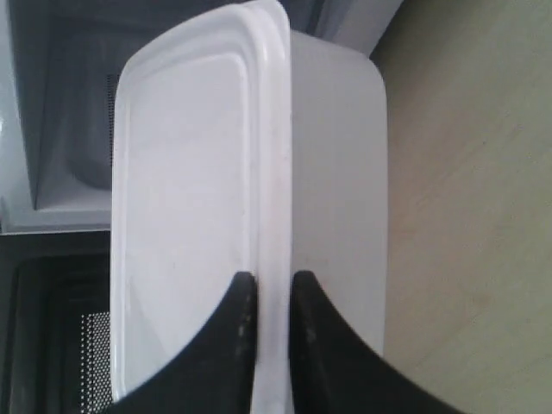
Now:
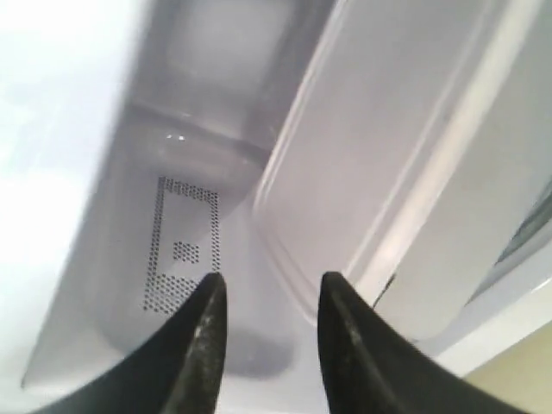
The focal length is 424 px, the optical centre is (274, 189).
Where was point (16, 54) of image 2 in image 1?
out of view
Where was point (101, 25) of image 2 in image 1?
out of view
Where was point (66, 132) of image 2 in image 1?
out of view
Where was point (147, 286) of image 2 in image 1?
[113, 148]
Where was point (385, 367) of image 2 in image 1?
on the gripper
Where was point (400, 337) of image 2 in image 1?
on the gripper
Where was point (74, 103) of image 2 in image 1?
out of view
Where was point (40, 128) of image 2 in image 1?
out of view
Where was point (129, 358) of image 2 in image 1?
on the gripper
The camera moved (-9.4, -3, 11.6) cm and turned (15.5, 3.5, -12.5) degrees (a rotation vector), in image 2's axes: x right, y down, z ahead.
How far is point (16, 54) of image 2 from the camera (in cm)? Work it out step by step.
Same point in image 1: out of view, so can't triangulate
Depth ≈ 9.3 cm
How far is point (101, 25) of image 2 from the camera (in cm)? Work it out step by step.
Same point in image 1: out of view, so can't triangulate
Depth ≈ 9.2 cm
